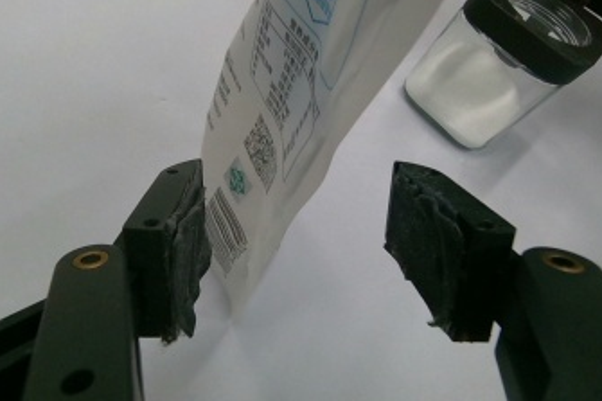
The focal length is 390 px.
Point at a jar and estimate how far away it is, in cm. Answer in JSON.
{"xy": [522, 40], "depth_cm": 20.5}
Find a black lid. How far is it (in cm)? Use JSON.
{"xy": [556, 54], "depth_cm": 19.8}
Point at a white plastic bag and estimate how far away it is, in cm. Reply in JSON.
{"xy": [270, 150], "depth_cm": 11.5}
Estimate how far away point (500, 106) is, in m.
0.235
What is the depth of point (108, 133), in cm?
19.7
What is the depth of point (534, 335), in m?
0.061
